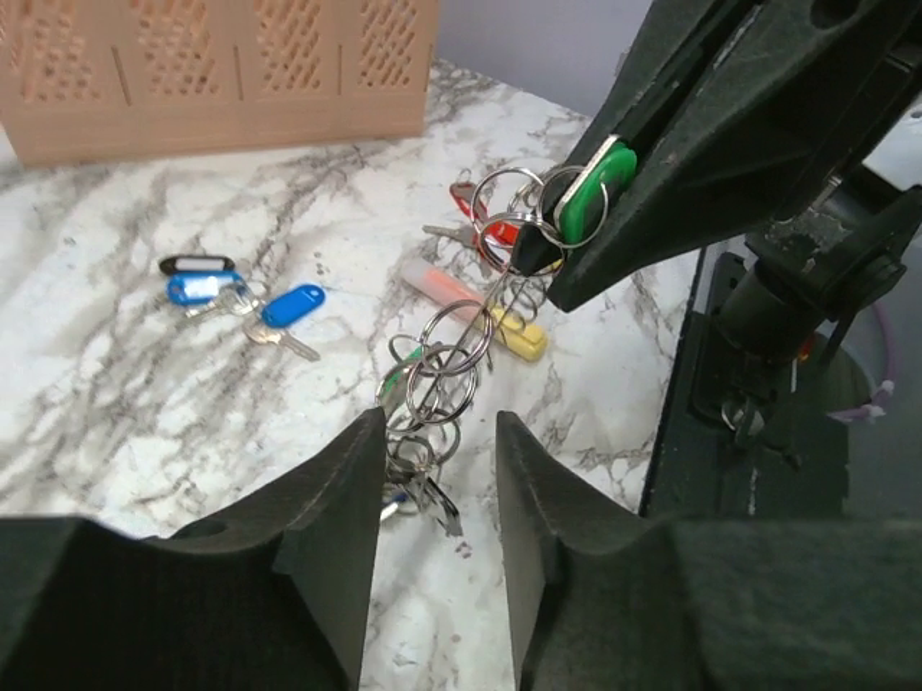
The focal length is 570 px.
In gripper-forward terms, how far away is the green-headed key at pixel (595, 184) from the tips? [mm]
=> The green-headed key at pixel (595, 184): 27 millimeters.
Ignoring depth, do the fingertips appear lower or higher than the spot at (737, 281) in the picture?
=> In the picture, the fingertips appear lower than the spot at (737, 281).
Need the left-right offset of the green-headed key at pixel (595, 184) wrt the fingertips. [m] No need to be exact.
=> Close to 0.04 meters to the right.
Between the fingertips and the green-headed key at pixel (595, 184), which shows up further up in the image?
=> In the image, the green-headed key at pixel (595, 184) appears further up.
